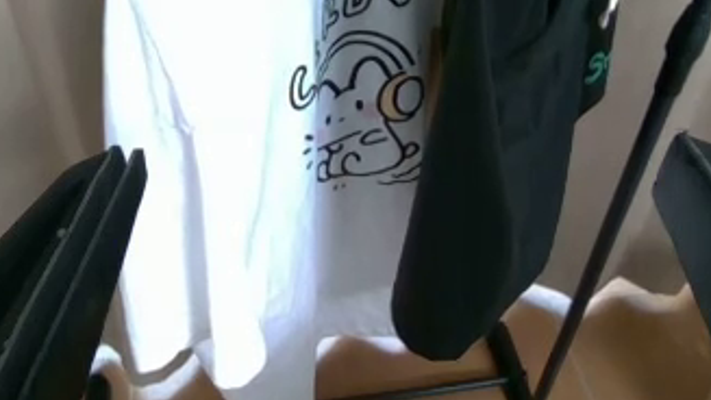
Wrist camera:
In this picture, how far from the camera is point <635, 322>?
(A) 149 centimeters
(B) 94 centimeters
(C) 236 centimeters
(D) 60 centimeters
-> A
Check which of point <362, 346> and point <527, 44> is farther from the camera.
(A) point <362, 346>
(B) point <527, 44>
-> A
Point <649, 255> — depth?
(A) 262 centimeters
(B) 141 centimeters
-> B
